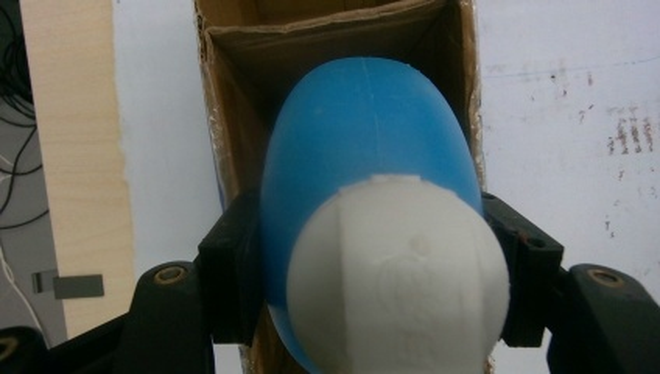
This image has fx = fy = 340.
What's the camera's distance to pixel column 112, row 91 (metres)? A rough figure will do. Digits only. 0.30
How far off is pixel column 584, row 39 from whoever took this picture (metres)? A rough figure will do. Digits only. 0.28
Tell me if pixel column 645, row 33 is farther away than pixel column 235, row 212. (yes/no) Yes
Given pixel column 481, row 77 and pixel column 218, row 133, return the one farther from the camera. pixel column 481, row 77
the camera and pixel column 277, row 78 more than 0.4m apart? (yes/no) No
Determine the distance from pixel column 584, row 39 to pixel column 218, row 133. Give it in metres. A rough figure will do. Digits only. 0.32
